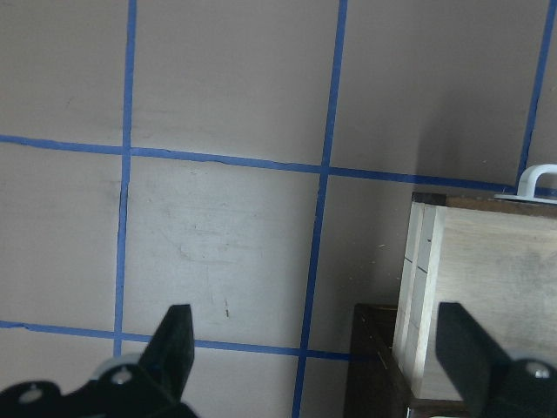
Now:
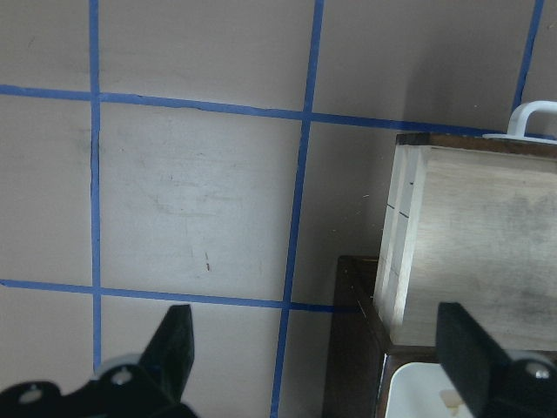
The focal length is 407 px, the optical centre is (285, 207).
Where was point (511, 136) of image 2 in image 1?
[522, 197]
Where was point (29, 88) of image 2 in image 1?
[65, 143]
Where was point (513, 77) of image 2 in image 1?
[519, 134]
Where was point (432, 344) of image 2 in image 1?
[453, 397]
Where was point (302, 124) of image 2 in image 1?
[320, 178]
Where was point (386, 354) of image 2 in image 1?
[409, 408]
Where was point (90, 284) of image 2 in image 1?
[112, 329]
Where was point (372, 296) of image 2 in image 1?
[391, 347]
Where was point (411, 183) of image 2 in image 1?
[428, 240]
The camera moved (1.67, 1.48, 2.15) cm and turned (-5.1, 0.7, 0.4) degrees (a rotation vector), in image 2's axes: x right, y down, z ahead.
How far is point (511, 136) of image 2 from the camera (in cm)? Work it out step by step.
Same point in image 1: (522, 197)
Lens distortion: small
Corrected for the turn = (522, 197) rotated by (5.1, -0.7, -0.4) degrees = (517, 159)
Parallax in y = 159 - 136 = 23 px
Pixels from centre = 159 - 207 = -48 px
Depth = (focal length × move down - pixels from centre × move ahead) / parallax = (407 × 1.48 - (-48) × 2.15) / 23 = (602.36 - (-103.2)) / 23 = 705.56 / 23 = 30.7 cm
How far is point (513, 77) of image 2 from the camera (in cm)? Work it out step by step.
Same point in image 1: (519, 134)
Lens distortion: small
Corrected for the turn = (519, 134) rotated by (5.1, -0.7, -0.4) degrees = (516, 95)
Parallax in y = 95 - 77 = 18 px
Pixels from centre = 95 - 207 = -112 px
Depth = (focal length × move down - pixels from centre × move ahead) / parallax = (407 × 1.48 - (-112) × 2.15) / 18 = (602.36 - (-240.8)) / 18 = 843.16 / 18 = 46.8 cm
